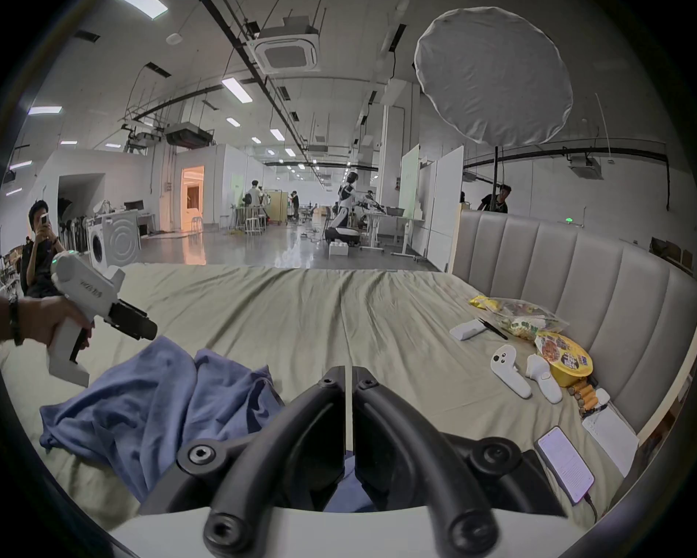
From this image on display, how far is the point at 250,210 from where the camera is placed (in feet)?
18.429

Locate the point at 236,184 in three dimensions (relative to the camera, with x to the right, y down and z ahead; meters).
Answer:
(-3.909, -3.310, 6.134)

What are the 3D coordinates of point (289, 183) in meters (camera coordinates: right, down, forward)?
(-2.077, -3.322, 6.622)

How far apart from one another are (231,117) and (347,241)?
6.275 meters

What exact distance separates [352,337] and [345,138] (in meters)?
8.055

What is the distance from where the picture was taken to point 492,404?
272mm

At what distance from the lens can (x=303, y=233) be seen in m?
5.318

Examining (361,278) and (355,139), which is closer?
(361,278)

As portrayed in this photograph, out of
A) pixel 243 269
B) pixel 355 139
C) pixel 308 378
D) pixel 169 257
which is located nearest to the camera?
pixel 308 378

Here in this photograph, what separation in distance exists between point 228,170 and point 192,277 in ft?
22.904

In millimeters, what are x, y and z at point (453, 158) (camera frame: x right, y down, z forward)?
(1430, -1646, 2307)

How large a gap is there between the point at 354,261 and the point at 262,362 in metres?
2.953

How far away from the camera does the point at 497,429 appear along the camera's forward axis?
0.217m

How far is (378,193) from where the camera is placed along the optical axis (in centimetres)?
558.3

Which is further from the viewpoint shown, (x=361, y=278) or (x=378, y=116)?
(x=378, y=116)

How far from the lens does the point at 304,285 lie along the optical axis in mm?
741

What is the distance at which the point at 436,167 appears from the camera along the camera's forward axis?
2935mm

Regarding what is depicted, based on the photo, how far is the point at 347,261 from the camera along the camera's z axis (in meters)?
3.198

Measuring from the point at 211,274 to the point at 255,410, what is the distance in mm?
714

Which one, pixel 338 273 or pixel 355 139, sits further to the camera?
pixel 355 139

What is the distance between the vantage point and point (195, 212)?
19.061 feet

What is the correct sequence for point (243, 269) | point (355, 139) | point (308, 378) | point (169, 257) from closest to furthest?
point (308, 378), point (243, 269), point (169, 257), point (355, 139)

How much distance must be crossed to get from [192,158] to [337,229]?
20.309 feet
